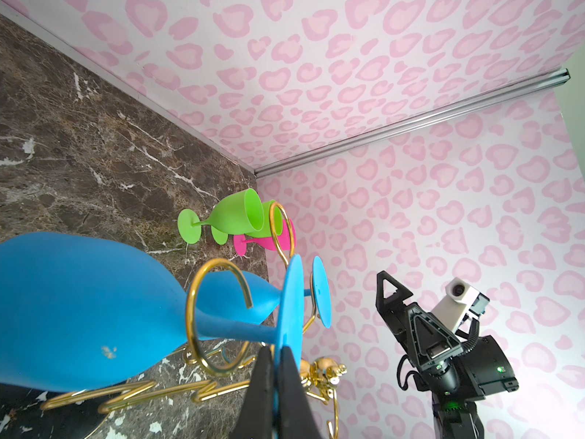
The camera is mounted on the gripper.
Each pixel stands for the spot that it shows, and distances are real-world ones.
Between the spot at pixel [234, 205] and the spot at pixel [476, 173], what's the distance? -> about 76.6 cm
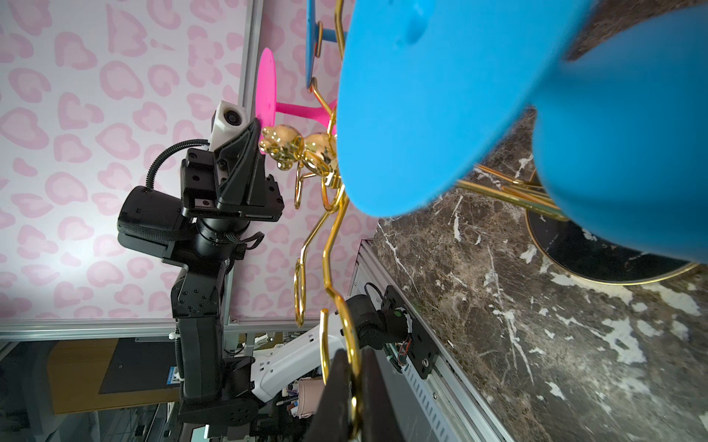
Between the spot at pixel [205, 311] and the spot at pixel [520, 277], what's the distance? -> about 43.2 cm
